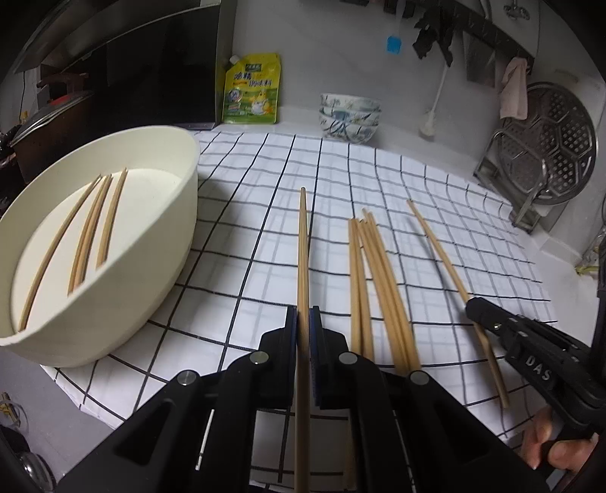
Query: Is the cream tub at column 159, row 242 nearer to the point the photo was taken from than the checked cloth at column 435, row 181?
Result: yes
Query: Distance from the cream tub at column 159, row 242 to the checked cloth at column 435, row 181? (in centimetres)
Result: approx. 41.7 centimetres
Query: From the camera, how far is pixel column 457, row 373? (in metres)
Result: approx. 0.143 metres
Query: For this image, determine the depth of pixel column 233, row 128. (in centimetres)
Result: approx. 43.4 centimetres
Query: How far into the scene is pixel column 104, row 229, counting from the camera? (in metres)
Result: approx. 0.162 metres
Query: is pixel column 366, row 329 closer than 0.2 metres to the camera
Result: yes
